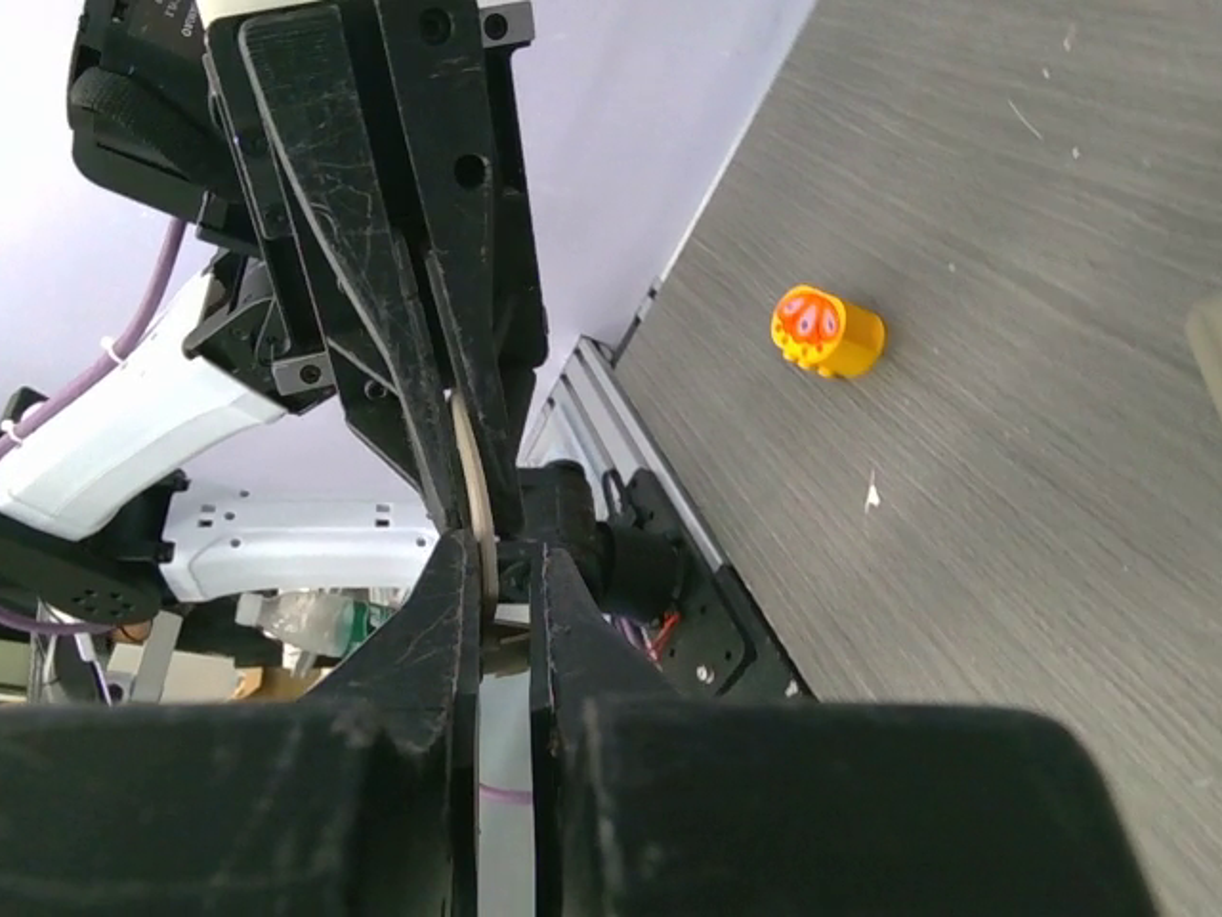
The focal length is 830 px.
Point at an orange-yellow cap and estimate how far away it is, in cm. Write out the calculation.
Location: (827, 329)
Edges: (774, 312), (879, 358)
Size in the image = sqrt((879 - 774)^2 + (358 - 312)^2) = 115 px
True size ≈ 6.9 cm
Depth = focal length * true size / size in the image = 830 * 6.9 / 115 = 49.8 cm
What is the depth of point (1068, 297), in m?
0.372
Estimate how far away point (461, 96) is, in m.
0.182
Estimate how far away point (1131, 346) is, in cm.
34.1
